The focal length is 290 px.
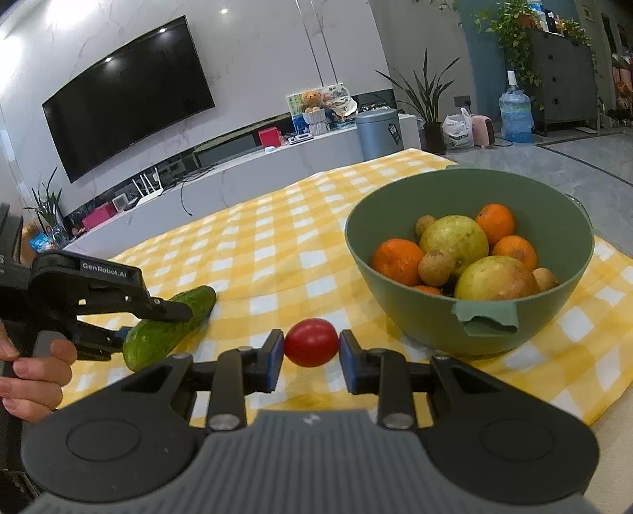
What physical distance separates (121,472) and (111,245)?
213.3cm

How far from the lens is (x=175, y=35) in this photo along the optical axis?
1.264 meters

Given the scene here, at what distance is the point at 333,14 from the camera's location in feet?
4.687

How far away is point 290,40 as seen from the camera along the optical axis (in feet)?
4.905

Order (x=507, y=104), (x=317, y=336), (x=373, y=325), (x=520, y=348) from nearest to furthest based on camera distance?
(x=317, y=336), (x=520, y=348), (x=373, y=325), (x=507, y=104)

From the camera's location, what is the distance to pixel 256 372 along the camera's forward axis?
9.6 centimetres

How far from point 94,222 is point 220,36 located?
1545 millimetres

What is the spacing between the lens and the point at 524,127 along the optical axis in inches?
65.05

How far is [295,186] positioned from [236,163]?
46.88 inches

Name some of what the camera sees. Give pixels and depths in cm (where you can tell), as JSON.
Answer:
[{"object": "grey bin", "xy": [376, 135], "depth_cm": 146.9}, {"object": "green bowl", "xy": [396, 293], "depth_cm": 16.2}, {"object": "small red tomato", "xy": [311, 342], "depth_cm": 13.5}, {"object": "white TV bench", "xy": [277, 158], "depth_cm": 165.5}, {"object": "water jug", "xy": [514, 115]}]

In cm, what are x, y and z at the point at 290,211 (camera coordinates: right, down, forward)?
(-3.8, -9.2, 50.0)

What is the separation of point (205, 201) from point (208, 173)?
0.582ft

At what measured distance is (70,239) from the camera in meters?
1.750

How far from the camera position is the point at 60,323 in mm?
164

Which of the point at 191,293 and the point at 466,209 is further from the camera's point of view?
the point at 191,293

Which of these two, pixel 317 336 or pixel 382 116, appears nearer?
pixel 317 336

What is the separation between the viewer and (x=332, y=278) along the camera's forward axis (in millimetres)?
313

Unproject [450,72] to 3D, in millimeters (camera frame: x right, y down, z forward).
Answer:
(1049, -1477, 1730)
